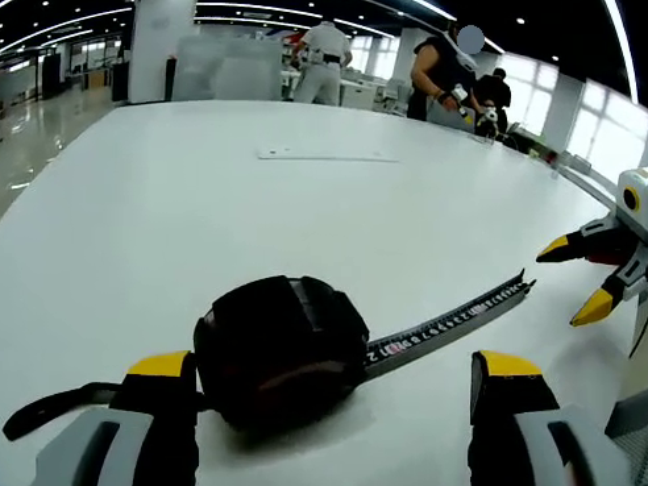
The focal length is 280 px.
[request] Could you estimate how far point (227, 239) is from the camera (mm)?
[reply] 272 millimetres from the camera.
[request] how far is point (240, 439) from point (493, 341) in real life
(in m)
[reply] My estimate is 0.219 metres.
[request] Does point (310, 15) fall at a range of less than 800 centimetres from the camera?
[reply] yes
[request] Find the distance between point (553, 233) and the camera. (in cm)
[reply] I'd estimate 44.5 centimetres.
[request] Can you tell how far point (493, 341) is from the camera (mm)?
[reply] I'd estimate 209 millimetres.
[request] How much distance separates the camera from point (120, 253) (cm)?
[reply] Looks like 22.2 centimetres.
